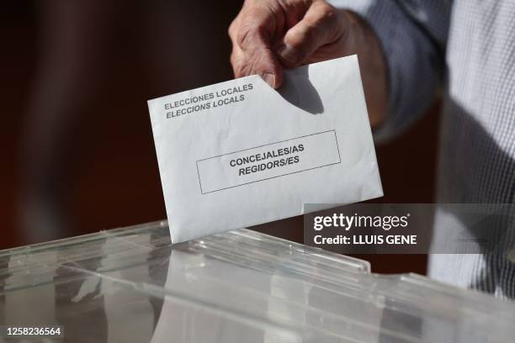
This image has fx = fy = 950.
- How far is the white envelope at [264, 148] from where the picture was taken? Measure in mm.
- About 702 mm.
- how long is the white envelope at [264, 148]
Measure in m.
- About 0.160 m.
